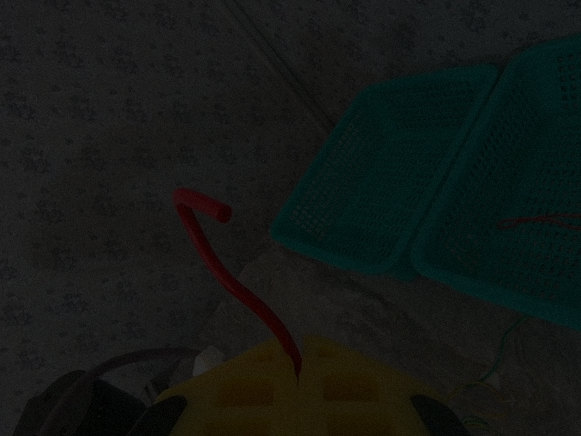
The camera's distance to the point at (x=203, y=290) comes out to 0.813 metres.
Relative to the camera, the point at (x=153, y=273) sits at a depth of 0.739 metres.
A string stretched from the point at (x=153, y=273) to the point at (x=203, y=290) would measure 0.124 metres.
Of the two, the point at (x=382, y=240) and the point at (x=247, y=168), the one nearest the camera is the point at (x=382, y=240).
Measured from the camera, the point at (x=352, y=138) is 0.676 metres away.
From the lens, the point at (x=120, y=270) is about 0.700 metres away.
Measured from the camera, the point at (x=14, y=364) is 0.624 metres away.
